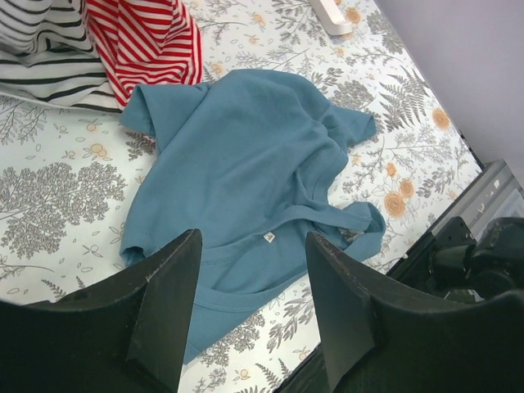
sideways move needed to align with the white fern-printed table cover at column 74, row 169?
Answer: 0.184 m to the left
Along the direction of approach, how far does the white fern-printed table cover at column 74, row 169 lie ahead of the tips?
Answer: 0.147 m
